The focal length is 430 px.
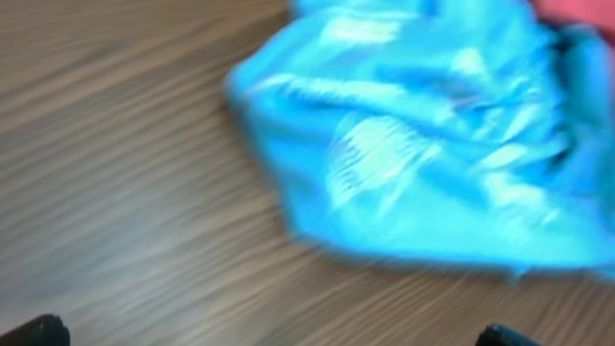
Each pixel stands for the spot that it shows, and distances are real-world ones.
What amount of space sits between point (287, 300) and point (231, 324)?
0.111ft

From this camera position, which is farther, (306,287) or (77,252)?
(306,287)

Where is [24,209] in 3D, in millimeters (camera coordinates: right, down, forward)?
(-137, 18, 197)

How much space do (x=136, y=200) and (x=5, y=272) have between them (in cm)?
6.8

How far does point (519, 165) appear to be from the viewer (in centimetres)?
33.2

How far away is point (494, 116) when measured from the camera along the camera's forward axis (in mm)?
342

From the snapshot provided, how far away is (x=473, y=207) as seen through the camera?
0.914 ft

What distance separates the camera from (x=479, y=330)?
0.28m

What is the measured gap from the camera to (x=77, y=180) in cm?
21.2

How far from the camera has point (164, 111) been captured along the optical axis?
9.71 inches

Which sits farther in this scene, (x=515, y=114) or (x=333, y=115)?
(x=515, y=114)

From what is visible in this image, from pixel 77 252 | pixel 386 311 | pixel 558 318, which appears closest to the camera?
pixel 77 252

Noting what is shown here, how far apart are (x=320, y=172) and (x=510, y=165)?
0.548ft

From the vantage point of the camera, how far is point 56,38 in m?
0.24

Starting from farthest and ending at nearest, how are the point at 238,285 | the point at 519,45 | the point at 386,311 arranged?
1. the point at 519,45
2. the point at 386,311
3. the point at 238,285

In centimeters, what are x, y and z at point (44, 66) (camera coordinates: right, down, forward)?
(-14.5, -5.9, 22.7)

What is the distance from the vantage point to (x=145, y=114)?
0.790 ft

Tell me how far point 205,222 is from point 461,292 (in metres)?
0.17

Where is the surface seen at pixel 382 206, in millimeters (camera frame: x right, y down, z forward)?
(41, 19, 245)

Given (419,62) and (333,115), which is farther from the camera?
(419,62)

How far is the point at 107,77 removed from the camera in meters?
0.24

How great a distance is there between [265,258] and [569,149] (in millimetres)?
280

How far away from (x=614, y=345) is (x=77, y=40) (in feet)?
1.37
